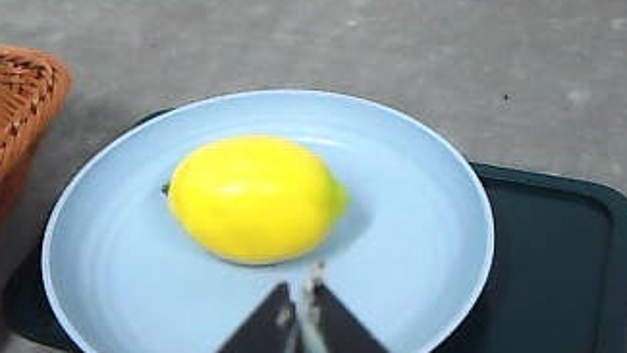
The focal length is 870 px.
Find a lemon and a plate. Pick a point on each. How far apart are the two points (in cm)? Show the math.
Lemon: pixel (255, 201), depth ≈ 36.2 cm
Plate: pixel (419, 238), depth ≈ 39.7 cm
Difference across the image ≈ 7.6 cm
Depth difference = 39.7 - 36.2 = 3.5 cm
Distance = √(difference across the image² + depth difference²) = √(7.6² + 3.5²) = 8.4 cm
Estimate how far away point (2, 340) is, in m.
0.381
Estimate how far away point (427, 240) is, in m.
0.395
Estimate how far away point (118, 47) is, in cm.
56.0
